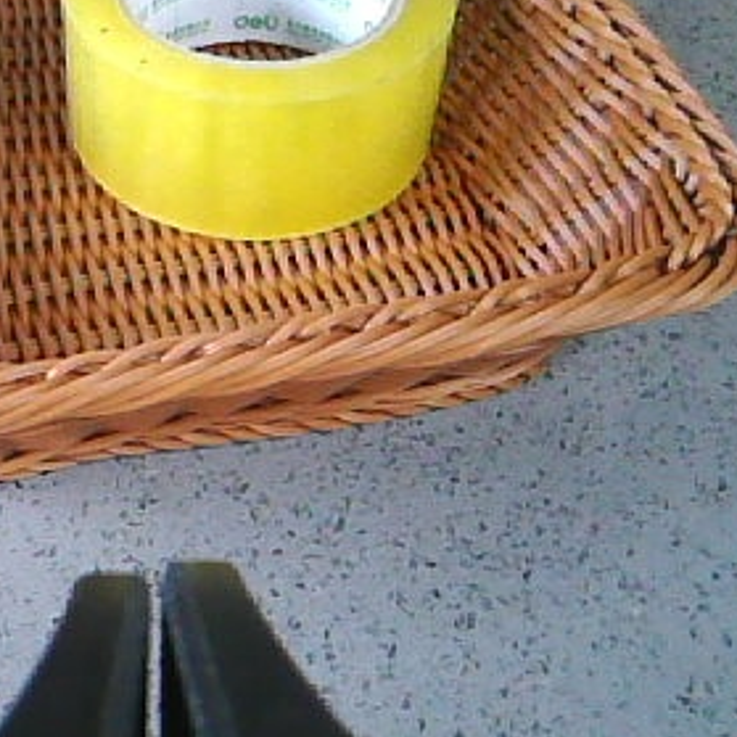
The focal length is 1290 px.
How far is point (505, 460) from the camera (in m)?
0.330
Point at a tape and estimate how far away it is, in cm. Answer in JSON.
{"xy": [244, 149], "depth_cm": 33.6}
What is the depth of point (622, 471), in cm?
32.8
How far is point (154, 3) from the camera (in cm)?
39.3
